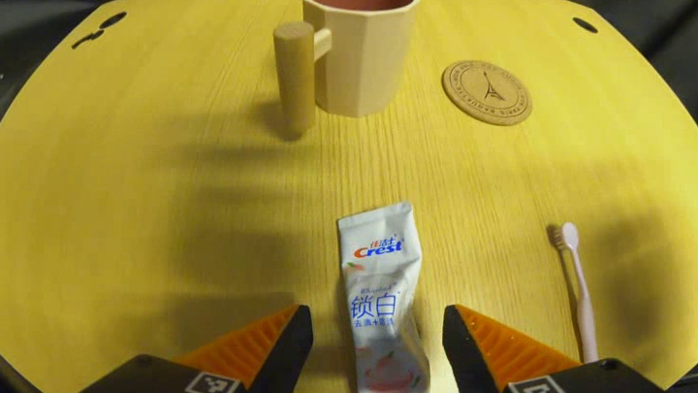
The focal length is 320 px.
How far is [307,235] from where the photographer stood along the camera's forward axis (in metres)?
0.200

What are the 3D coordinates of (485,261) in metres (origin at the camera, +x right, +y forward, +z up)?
(0.092, 0.194, -0.052)

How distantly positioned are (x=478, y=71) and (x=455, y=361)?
297 millimetres

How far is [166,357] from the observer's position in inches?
6.08

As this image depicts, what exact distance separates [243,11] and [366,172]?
12.25 inches

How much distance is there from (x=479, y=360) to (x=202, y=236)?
7.21 inches

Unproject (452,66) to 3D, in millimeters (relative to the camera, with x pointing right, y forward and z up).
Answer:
(103, 277, 150)

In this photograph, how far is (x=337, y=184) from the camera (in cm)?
21.7

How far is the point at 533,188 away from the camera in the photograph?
0.220 metres

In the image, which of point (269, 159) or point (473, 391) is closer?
point (473, 391)

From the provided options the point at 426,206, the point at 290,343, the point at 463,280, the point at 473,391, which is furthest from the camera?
the point at 426,206

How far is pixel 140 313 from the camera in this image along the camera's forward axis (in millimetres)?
167

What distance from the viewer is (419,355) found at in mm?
151

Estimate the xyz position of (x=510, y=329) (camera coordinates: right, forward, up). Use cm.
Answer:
(6.6, 10.9, -6.6)

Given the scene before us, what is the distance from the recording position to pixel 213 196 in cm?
20.9

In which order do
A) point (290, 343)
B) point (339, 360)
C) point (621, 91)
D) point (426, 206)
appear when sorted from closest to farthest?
point (290, 343), point (339, 360), point (426, 206), point (621, 91)

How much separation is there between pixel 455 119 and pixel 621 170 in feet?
0.662

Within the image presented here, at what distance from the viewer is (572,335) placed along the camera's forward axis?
167 millimetres

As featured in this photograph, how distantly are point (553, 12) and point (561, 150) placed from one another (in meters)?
0.397

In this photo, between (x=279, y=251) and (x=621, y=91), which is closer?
(x=279, y=251)

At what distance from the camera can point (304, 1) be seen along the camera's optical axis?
16.0 centimetres

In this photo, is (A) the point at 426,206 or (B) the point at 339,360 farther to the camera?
(A) the point at 426,206

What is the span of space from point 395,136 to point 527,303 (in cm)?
17.6
